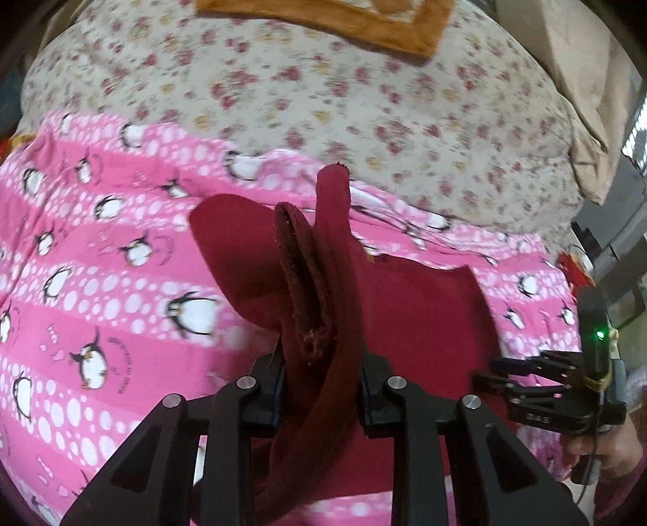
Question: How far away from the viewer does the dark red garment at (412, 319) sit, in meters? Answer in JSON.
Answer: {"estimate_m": 0.24}

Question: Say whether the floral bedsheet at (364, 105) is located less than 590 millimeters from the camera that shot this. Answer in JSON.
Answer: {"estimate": true}

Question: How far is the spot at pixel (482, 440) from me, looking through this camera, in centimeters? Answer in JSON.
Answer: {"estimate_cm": 5}

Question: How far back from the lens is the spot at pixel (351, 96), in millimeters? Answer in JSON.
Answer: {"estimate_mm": 314}

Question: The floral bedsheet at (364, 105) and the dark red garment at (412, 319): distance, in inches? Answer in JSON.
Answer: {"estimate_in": 13}

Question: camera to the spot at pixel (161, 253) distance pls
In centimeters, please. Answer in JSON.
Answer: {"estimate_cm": 24}

